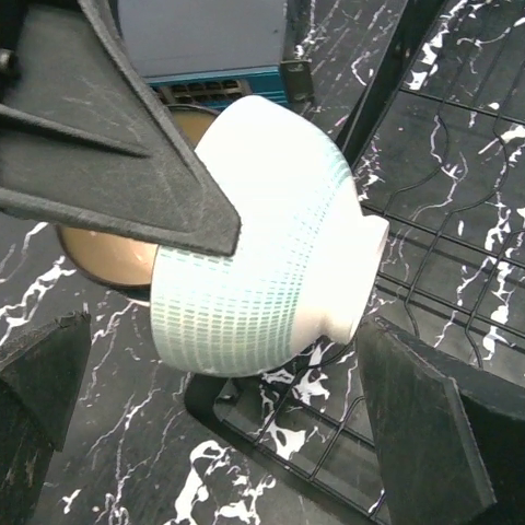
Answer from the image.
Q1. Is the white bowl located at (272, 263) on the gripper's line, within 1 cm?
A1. No.

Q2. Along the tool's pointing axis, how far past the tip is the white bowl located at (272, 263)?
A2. 0.8 cm ahead.

